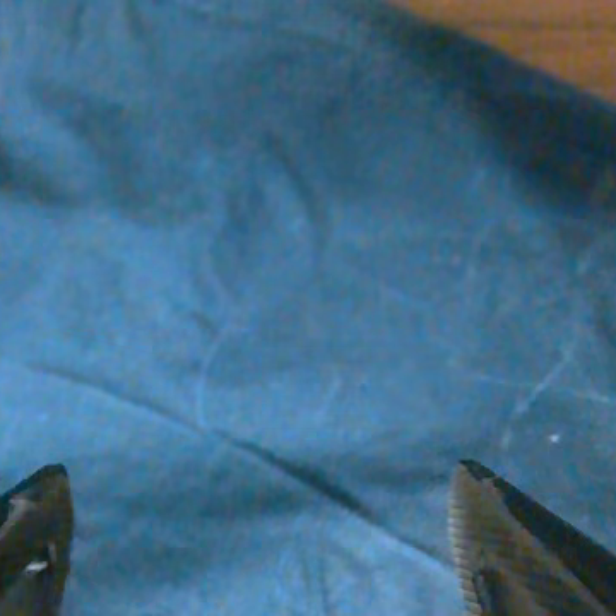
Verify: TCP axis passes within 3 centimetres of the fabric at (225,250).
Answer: yes
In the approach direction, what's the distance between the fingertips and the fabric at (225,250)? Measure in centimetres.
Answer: 9.7 centimetres
